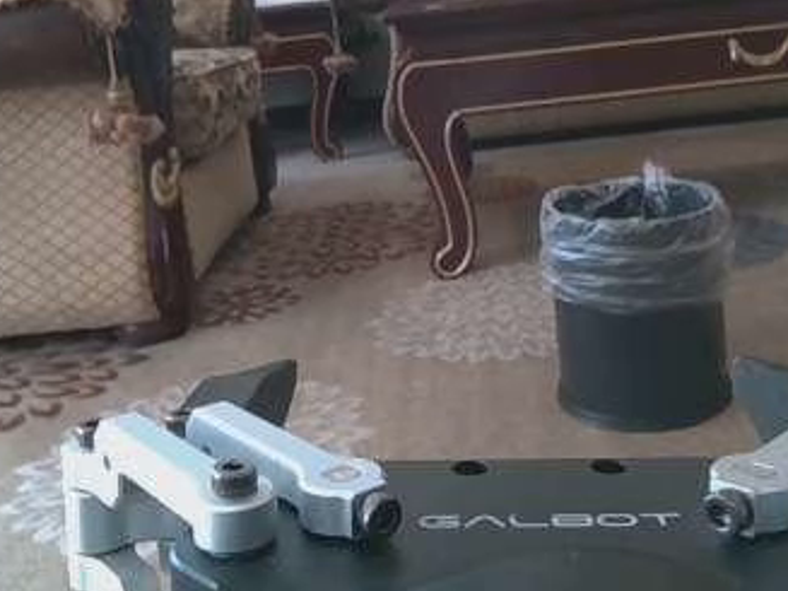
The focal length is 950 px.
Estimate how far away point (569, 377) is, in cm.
121.0
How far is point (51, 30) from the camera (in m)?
1.354
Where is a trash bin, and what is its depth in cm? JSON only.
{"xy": [634, 249], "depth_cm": 110.3}
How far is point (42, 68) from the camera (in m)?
1.394
